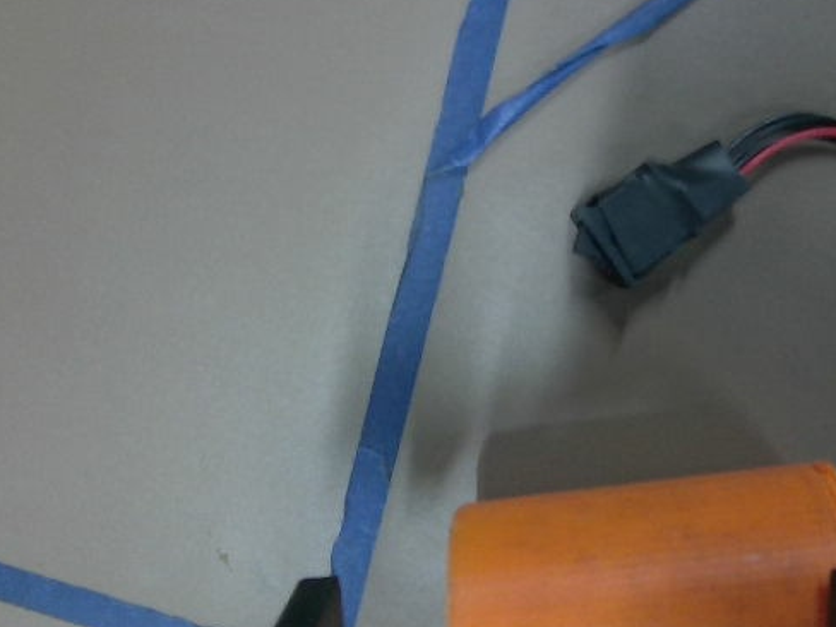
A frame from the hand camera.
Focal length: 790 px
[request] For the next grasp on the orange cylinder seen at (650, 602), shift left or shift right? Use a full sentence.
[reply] Relative to the gripper, the orange cylinder seen at (650, 602) is on the right.
